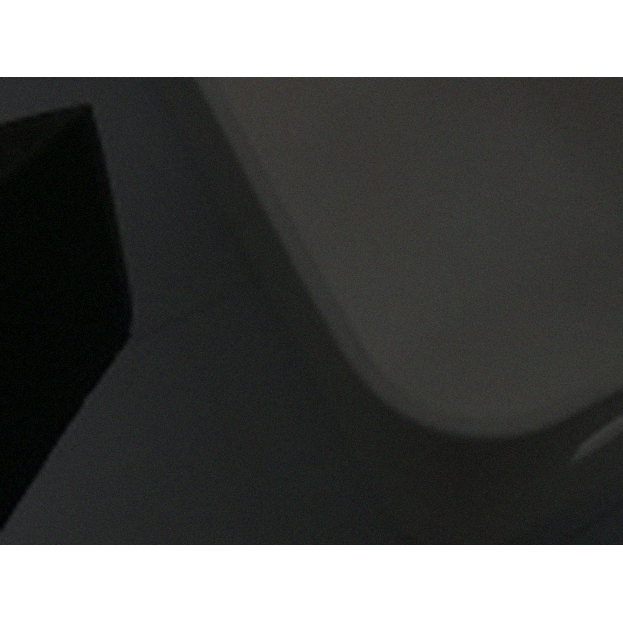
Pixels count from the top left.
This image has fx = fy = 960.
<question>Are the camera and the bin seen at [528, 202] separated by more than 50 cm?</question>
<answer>No.</answer>
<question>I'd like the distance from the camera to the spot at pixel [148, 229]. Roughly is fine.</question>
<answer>~25 cm.</answer>
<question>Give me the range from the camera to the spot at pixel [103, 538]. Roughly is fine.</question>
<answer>~22 cm.</answer>
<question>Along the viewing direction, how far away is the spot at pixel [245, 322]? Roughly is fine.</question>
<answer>~24 cm.</answer>
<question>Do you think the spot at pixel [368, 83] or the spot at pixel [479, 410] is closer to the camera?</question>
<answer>The spot at pixel [479, 410].</answer>
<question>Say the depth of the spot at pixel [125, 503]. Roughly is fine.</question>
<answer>~22 cm.</answer>
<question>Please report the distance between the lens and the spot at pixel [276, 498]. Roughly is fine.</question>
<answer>~22 cm.</answer>
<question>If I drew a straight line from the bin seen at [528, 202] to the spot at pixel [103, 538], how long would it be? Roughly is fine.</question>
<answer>~13 cm.</answer>
